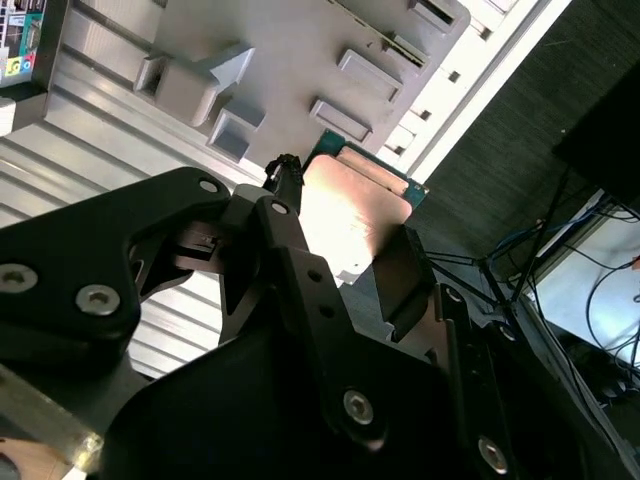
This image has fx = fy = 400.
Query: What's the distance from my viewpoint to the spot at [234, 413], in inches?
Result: 2.4 inches.
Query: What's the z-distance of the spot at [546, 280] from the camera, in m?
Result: 1.301 meters.
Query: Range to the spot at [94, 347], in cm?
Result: 6.1 centimeters.
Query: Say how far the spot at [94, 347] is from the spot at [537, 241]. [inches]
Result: 50.6 inches.
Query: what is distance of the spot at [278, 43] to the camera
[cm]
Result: 33.1 centimeters.
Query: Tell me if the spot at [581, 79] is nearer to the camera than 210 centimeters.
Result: Yes.
